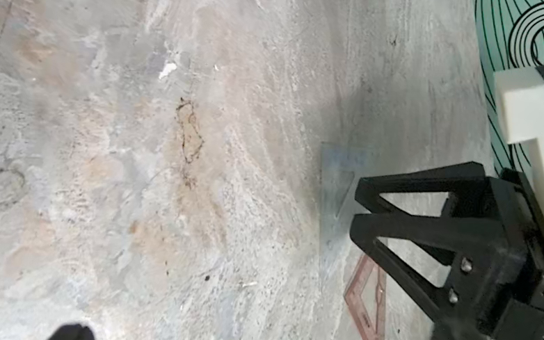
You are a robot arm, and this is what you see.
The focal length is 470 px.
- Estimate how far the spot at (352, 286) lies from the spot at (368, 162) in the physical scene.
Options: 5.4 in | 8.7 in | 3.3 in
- 3.3 in
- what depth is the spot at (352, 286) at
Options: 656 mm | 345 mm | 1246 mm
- 345 mm
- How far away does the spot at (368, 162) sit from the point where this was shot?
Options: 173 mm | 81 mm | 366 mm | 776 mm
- 366 mm
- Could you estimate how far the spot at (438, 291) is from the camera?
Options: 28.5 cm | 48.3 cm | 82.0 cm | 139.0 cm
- 28.5 cm
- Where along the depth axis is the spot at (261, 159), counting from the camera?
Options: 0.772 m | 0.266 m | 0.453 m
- 0.266 m
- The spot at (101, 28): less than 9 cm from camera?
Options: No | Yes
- No
